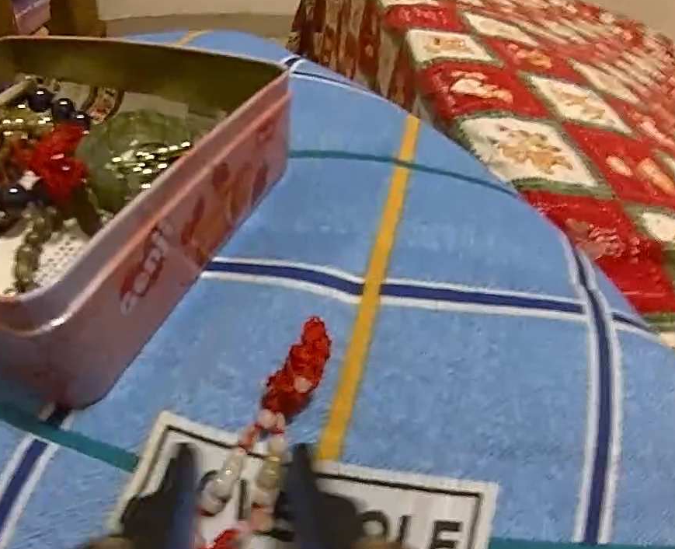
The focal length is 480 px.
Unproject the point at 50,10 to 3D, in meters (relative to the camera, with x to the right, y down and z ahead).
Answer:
(-0.925, -0.978, 1.262)

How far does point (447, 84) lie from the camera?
0.368 m

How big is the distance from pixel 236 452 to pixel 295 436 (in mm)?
17

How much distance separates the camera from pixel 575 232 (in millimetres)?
236

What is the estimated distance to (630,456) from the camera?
11.4 centimetres

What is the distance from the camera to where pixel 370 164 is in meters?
0.211

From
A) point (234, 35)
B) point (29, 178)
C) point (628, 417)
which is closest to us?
point (628, 417)

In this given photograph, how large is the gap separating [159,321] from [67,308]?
45mm

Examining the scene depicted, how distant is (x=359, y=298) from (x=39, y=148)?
0.475 ft

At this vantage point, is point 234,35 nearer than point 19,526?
No

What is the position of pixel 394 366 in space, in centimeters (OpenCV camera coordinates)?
(1.7, 2.7, 14.1)

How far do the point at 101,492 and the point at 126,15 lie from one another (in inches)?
89.70

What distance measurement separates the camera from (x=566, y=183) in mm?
272

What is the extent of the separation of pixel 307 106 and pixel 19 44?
17.8cm

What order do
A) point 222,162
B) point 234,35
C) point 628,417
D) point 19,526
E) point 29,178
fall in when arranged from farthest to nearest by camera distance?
point 234,35
point 29,178
point 222,162
point 628,417
point 19,526

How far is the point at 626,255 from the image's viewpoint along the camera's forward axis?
0.226 m

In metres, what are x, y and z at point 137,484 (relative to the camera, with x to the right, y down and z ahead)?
(-0.052, 0.055, 0.109)

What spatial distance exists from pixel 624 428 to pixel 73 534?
0.523 feet

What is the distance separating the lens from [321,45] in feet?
3.804

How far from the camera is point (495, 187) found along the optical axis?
211 millimetres

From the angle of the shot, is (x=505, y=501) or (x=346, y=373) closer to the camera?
(x=505, y=501)

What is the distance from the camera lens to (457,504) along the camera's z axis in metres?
0.112
